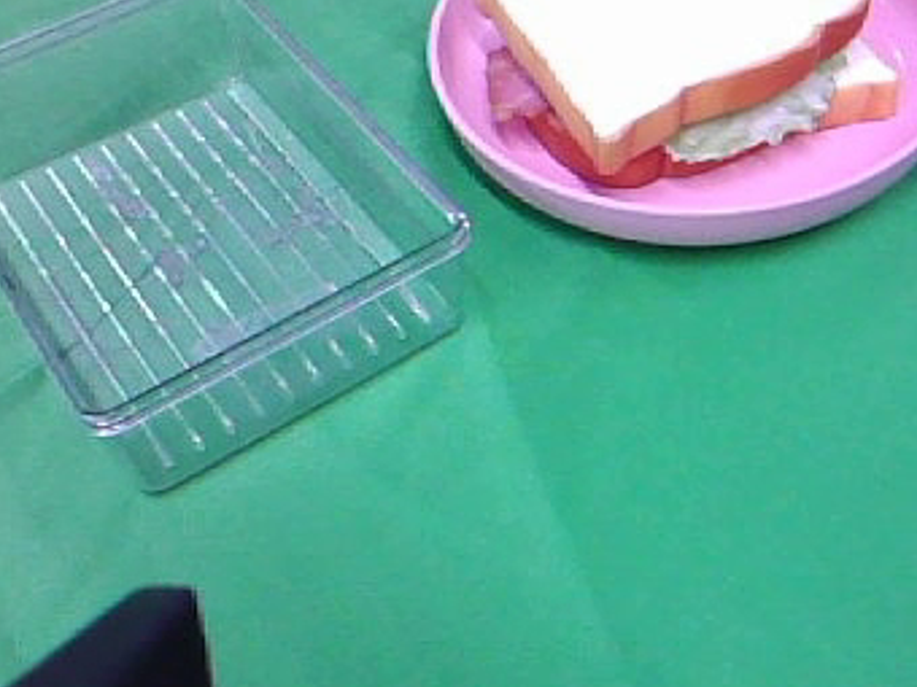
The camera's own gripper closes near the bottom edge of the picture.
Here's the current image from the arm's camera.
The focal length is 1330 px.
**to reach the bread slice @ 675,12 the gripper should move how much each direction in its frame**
Right 3.8 cm, up 0.6 cm, forward 39.7 cm.

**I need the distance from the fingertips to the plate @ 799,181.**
39.8 cm.

